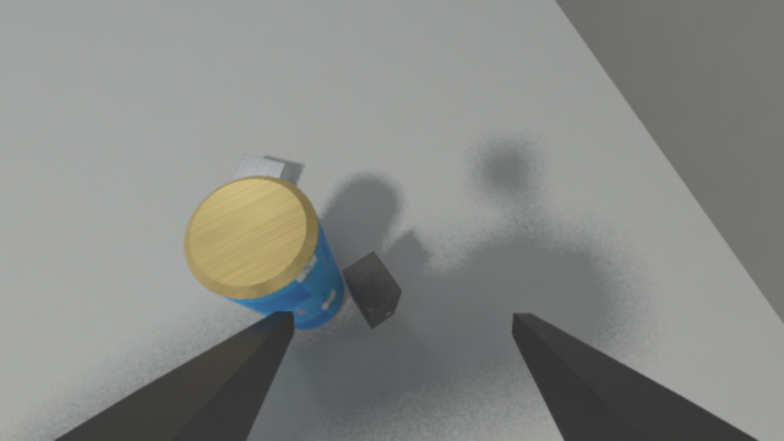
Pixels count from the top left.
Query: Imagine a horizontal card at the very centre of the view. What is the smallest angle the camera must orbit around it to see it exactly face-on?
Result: 22°
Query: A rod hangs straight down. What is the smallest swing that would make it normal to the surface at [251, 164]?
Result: 0°
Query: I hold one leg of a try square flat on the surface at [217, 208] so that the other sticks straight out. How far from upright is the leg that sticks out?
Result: 0°
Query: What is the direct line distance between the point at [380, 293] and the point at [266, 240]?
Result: 2.6 in
